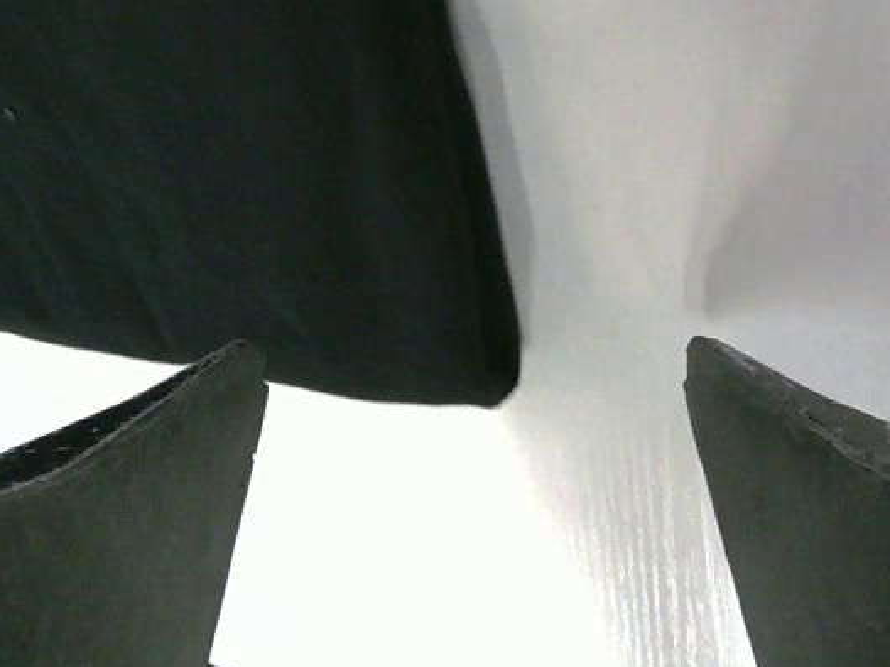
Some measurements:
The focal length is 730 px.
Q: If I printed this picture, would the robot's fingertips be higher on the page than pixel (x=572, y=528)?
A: Yes.
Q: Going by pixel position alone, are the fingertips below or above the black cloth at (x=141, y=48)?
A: Below.
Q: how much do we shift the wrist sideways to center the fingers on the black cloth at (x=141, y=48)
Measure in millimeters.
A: Left: 97 millimeters.
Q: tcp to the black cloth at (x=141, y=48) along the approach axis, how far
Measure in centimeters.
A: 10.2 centimeters.
